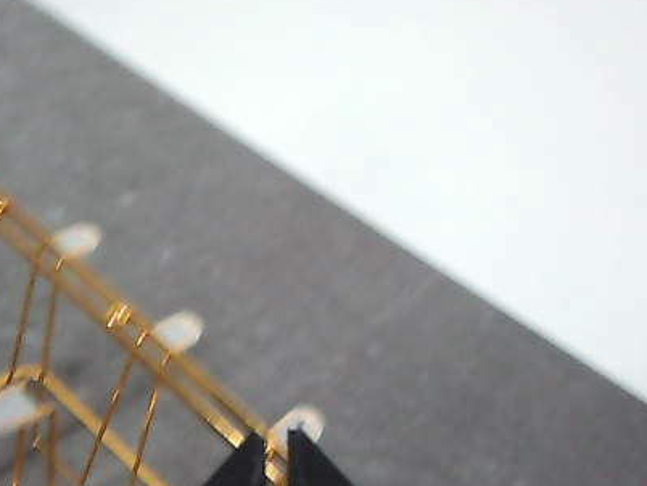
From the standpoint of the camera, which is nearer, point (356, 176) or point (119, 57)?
point (356, 176)

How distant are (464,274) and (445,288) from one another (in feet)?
0.116

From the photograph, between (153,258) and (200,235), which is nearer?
(153,258)

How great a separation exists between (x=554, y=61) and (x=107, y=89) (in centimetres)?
48.2

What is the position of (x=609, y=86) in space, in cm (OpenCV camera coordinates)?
(23.9, -13.1, 63.9)

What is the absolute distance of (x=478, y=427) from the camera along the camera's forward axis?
590 millimetres

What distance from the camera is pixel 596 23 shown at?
630mm

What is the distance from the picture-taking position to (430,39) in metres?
0.704

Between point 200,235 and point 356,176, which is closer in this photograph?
point 200,235

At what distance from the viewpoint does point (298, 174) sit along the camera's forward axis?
82.2cm

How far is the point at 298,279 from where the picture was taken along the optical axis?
670 millimetres

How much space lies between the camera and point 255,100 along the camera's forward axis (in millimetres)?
826

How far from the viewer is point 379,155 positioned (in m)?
0.768

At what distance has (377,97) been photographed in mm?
750

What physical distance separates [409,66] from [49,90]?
389 millimetres

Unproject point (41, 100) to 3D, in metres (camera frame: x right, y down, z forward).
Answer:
(-0.302, -0.152, 0.769)

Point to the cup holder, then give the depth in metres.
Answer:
(119, 314), 0.318 metres

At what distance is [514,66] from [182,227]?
1.094 ft
